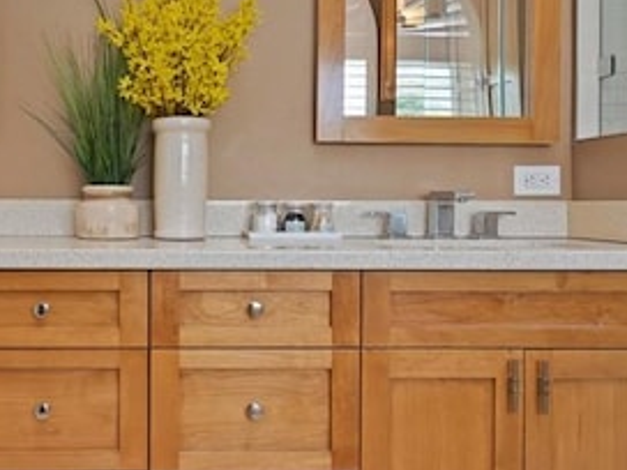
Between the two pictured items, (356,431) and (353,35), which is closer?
(356,431)

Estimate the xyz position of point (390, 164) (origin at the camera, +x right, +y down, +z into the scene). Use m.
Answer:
(0.20, -0.19, 2.33)

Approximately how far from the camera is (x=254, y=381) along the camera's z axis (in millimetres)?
1726

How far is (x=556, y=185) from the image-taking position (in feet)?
7.92

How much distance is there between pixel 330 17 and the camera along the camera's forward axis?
7.35ft

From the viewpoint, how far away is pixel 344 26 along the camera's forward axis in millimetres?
2256

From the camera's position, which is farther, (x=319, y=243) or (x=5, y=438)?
(x=319, y=243)

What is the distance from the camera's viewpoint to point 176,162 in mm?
2046

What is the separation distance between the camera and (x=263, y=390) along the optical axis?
1.73 metres

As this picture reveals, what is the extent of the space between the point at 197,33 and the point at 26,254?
2.41 ft

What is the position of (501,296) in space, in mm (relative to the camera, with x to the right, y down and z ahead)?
(369, 120, 1823)

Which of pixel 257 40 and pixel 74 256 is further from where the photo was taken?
pixel 257 40

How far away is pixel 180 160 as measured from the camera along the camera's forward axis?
205 centimetres

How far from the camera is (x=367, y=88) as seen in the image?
229 cm

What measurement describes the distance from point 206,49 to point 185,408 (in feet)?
2.84

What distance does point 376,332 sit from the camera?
1767 millimetres

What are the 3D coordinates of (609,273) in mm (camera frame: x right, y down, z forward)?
(584, 72, 1855)

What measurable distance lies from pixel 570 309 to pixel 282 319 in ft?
1.93

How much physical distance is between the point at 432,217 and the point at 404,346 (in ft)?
1.91

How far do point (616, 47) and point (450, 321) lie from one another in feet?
3.26

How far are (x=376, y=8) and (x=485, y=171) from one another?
1.73 feet
